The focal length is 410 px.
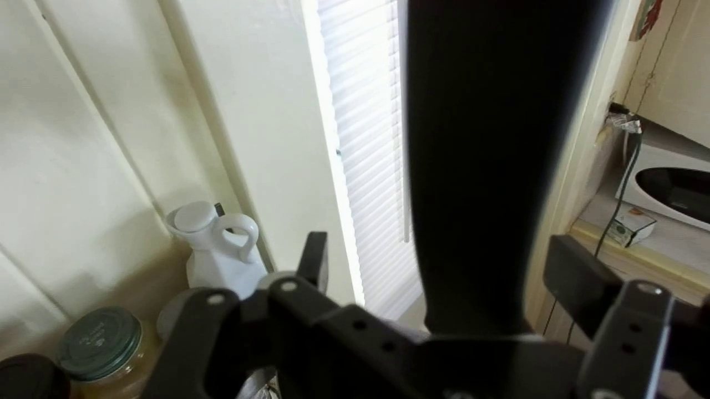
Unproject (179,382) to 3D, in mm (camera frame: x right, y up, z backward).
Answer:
(-35, -36, -81)

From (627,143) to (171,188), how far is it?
134.4 centimetres

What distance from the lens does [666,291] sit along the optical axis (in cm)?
11.4

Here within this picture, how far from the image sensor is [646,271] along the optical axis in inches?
52.69

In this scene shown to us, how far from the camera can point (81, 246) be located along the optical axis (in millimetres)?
263

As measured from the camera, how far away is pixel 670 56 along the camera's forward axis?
1.162 metres

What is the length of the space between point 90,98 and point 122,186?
0.059 metres

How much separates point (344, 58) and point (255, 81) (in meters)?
0.205

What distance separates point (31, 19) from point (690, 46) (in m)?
1.452

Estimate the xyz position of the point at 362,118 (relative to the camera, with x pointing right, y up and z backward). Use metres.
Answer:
(0.005, 0.109, -0.536)

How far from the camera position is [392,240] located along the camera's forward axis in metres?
0.736

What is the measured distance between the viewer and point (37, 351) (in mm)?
270

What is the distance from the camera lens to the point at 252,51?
273mm

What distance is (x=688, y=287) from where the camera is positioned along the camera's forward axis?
128.1 centimetres

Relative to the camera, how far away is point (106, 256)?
27.7 centimetres

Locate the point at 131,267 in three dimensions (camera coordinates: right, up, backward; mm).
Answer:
(-163, -48, -293)

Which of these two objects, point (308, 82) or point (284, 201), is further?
point (284, 201)

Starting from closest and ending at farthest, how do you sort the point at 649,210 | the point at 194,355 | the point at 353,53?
the point at 194,355 → the point at 353,53 → the point at 649,210

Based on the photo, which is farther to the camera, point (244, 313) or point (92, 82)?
point (92, 82)

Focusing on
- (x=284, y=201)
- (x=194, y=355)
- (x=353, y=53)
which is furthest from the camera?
(x=353, y=53)

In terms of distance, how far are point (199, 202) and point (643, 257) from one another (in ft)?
4.895

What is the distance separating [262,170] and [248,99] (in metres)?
0.059

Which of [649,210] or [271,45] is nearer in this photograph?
[271,45]
